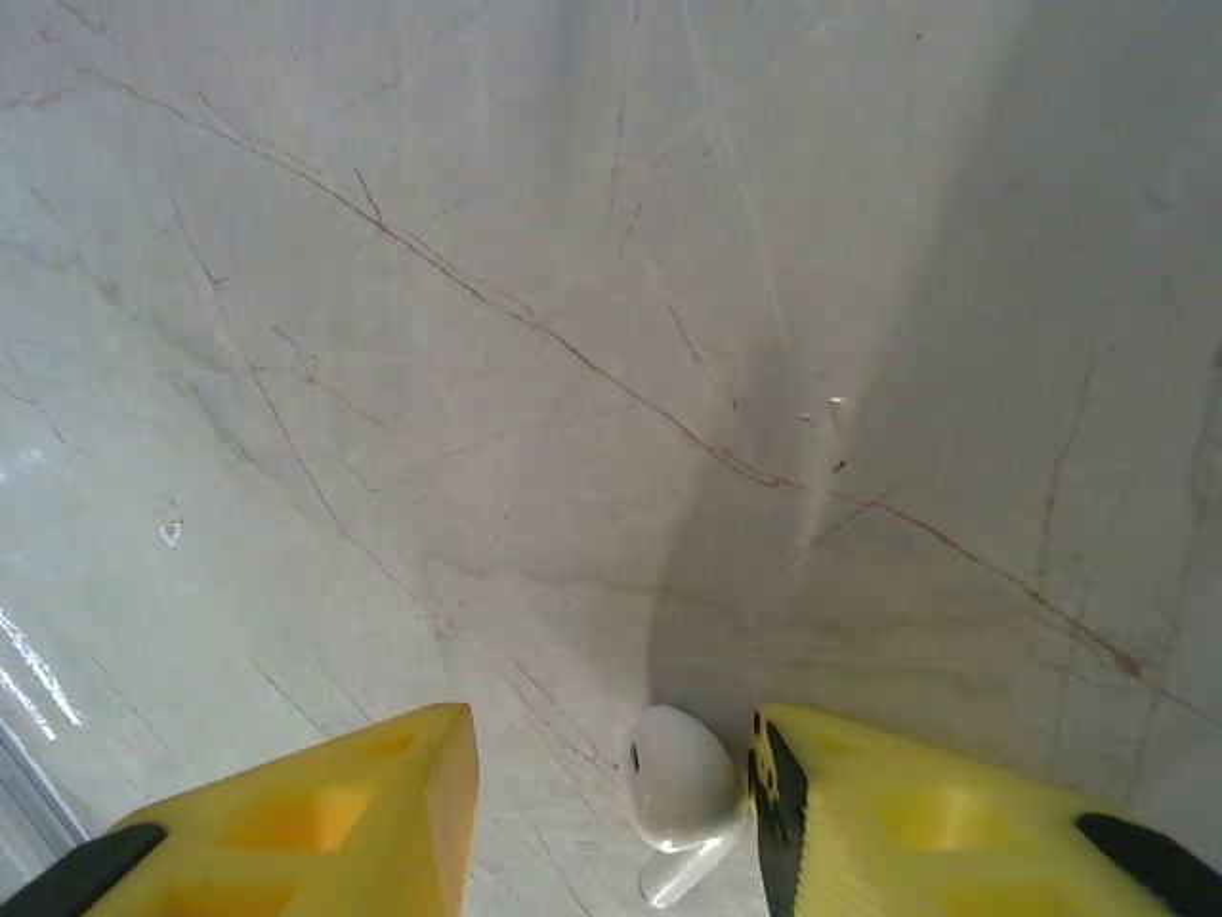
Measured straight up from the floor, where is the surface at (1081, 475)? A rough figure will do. About 0 cm.
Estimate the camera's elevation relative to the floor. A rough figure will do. About 7 cm.
